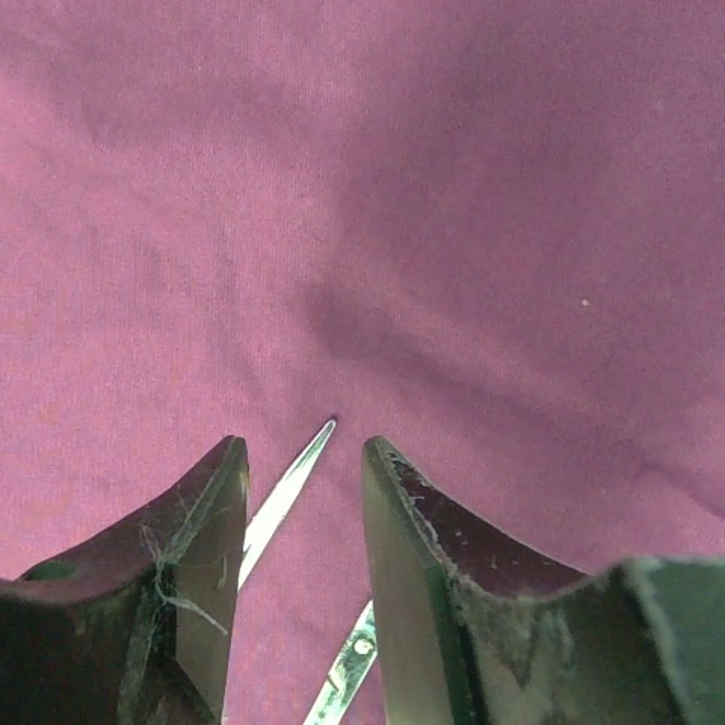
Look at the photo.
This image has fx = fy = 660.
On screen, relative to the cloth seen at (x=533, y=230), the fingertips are lower.
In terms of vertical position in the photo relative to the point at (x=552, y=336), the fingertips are further down.
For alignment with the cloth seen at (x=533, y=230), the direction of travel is right.
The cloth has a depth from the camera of 19.2 cm.
